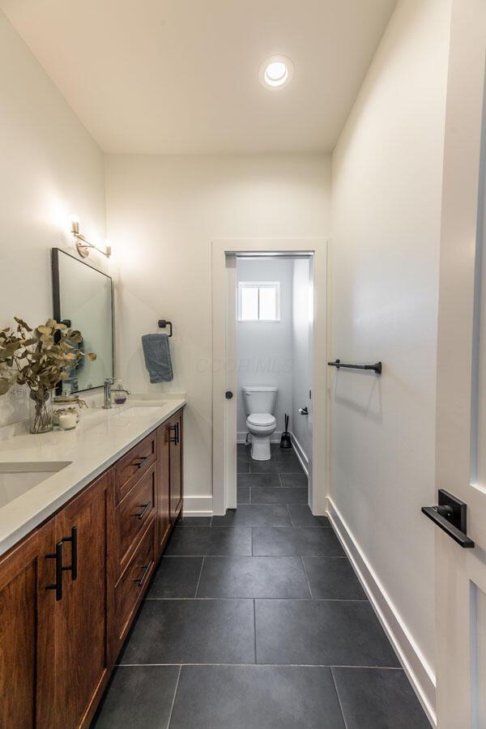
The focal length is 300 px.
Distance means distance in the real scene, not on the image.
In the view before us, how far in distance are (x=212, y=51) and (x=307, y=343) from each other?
209 cm

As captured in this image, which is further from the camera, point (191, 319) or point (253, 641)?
point (191, 319)

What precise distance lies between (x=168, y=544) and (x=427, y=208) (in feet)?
7.31

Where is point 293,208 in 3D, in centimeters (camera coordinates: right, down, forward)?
(38, -116, 221)

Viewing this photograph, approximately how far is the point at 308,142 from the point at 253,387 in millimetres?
2465

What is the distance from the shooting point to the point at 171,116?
6.06 ft

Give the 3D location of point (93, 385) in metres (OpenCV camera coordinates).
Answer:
(-0.99, 0.14, 1.97)

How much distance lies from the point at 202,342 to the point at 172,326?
0.84 ft

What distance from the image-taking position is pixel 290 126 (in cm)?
193

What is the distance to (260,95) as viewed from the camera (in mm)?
1688

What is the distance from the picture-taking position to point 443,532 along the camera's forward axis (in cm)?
68

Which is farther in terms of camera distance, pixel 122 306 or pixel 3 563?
pixel 122 306

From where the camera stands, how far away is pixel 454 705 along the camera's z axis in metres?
0.63

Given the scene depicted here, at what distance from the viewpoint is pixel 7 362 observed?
118 centimetres

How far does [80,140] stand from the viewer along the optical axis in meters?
1.89

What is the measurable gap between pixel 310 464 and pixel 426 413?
1.44m

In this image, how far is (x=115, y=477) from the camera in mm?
1115

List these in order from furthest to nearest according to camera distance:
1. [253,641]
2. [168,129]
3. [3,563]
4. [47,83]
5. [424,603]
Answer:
1. [168,129]
2. [47,83]
3. [253,641]
4. [424,603]
5. [3,563]

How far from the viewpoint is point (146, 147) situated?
2135 millimetres

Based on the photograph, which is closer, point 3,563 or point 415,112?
point 3,563

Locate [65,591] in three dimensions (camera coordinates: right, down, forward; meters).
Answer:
(-0.48, 0.62, 0.81)

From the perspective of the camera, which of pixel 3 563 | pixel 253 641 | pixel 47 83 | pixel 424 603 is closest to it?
pixel 3 563

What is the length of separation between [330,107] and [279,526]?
2714 mm
